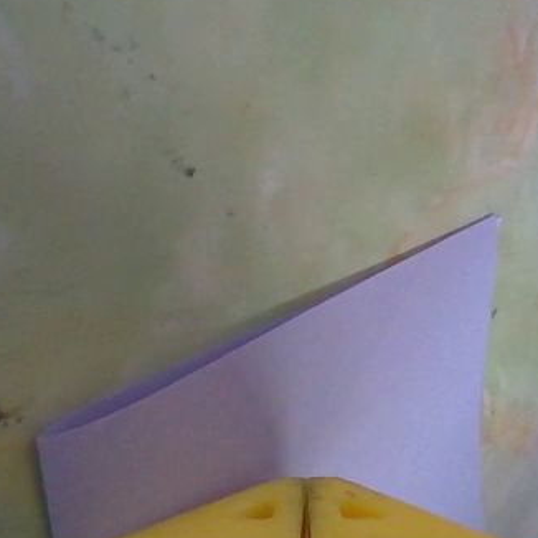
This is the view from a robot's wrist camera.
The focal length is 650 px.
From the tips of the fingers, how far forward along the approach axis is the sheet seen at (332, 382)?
0.4 inches.
